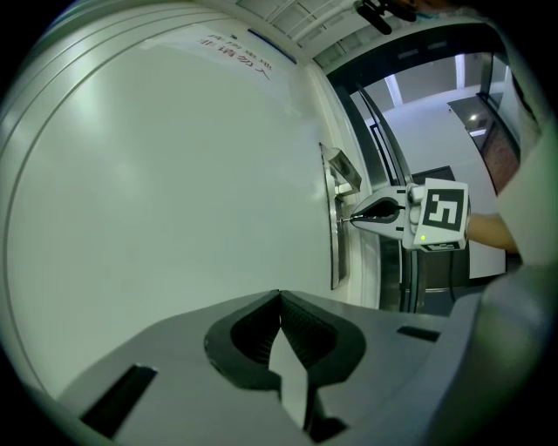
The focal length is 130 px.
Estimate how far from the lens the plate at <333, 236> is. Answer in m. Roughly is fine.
0.25m
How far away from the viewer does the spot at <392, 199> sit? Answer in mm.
190mm
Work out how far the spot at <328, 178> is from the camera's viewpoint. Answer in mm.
272mm
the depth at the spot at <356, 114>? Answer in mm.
630mm
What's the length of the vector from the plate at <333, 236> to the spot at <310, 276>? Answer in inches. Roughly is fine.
4in
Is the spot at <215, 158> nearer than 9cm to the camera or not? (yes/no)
no
